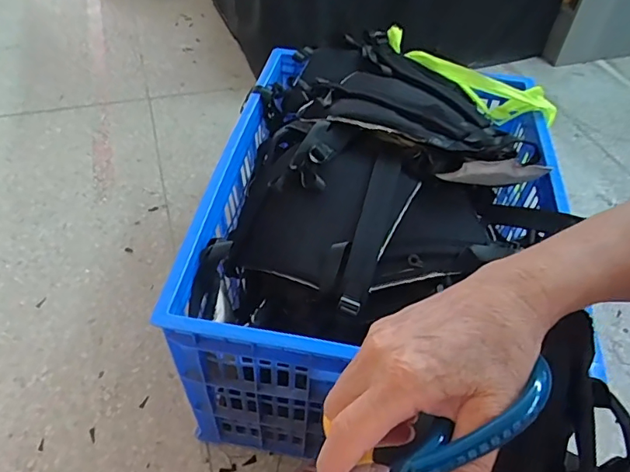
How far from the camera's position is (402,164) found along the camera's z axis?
0.922 metres

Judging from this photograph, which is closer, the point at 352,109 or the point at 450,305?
the point at 450,305

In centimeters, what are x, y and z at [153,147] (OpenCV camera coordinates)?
(-54.8, -29.8, 173.5)

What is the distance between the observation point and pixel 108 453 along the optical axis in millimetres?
1014

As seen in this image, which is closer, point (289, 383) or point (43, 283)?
point (289, 383)

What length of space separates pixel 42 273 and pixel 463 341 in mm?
1362

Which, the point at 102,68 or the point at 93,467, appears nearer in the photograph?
the point at 93,467

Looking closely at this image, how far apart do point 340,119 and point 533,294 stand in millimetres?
805

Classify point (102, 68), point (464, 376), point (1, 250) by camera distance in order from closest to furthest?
point (464, 376)
point (1, 250)
point (102, 68)

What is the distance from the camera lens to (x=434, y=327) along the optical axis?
24.6cm

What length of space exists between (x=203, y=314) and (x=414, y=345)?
0.696 m

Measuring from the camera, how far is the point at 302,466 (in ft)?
3.252

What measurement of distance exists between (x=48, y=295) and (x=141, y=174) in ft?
1.702

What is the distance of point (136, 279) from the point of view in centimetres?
133.8

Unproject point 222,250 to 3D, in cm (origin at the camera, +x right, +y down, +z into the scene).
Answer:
(-15.3, 2.4, 84.5)

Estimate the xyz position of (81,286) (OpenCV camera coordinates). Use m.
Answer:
(-0.610, 0.131, 1.321)

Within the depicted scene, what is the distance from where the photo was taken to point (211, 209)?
0.942 metres

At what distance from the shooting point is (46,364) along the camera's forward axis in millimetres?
1155

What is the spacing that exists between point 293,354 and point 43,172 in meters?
1.297

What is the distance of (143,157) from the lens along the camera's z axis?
1706 millimetres

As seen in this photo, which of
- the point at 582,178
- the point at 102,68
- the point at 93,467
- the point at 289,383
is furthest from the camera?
the point at 102,68

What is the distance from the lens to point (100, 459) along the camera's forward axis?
3.293ft

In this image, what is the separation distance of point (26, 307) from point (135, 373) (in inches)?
13.99
